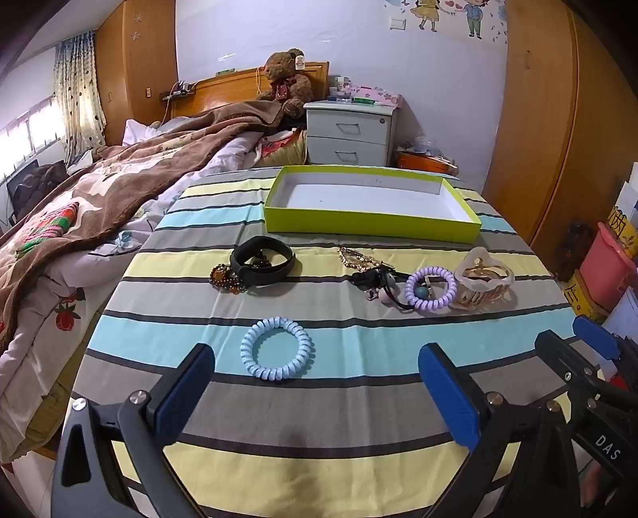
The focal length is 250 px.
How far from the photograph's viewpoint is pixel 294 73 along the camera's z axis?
975 mm

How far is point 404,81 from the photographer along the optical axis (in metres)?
1.022

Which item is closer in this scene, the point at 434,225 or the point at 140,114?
the point at 434,225

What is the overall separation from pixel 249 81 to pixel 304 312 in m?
1.780

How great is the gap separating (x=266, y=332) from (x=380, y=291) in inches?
4.18

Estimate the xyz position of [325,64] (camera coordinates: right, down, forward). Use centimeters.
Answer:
(6.1, -123.0, 104.8)

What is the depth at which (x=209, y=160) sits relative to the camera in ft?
2.275

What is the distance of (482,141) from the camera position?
3.460 feet

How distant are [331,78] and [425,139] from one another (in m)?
0.684

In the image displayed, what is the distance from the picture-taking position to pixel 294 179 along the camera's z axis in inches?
15.28

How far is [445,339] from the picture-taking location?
18.4cm

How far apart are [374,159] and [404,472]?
112.9cm

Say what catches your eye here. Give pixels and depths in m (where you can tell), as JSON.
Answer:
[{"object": "striped cloth", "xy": [339, 462], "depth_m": 0.119}, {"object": "shallow green cardboard box", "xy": [371, 225], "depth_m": 0.276}, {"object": "pale blue coiled hair tie", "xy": [276, 348]}, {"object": "lilac coil", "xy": [431, 288], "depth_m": 0.214}, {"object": "black band", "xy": [263, 261]}]

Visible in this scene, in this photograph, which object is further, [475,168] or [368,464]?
[475,168]

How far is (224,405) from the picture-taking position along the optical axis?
0.146 metres

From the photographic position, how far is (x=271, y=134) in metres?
1.024

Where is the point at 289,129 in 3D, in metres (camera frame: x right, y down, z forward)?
(-0.133, -0.732, 1.083)

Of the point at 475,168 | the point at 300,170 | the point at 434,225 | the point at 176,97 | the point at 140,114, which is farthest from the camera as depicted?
the point at 176,97
